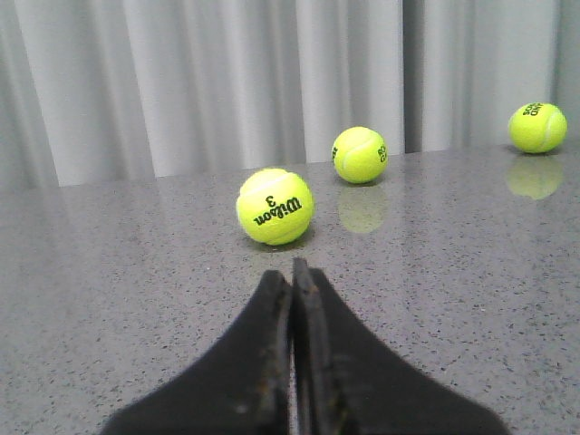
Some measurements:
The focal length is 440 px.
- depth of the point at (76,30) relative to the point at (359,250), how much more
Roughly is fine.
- about 24 cm
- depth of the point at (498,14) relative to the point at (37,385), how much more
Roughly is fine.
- about 37 cm
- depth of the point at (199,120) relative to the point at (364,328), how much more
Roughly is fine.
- about 58 cm
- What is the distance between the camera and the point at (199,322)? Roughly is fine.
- about 30 cm
